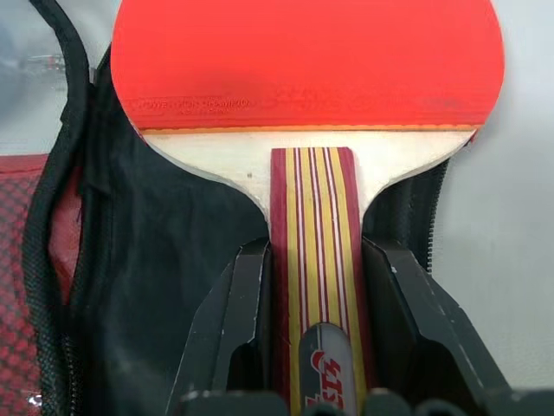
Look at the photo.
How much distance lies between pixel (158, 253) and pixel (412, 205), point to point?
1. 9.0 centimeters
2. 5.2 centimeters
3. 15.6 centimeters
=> 1.
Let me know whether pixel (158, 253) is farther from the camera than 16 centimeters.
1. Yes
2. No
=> 2.
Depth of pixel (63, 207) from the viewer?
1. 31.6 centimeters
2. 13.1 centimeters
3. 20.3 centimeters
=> 2.
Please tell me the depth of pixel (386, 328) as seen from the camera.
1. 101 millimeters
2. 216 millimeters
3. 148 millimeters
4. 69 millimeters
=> 4.
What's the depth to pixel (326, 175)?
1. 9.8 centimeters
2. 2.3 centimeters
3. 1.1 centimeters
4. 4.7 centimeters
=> 1.
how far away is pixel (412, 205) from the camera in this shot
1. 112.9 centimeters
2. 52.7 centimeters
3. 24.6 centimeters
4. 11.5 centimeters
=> 4.
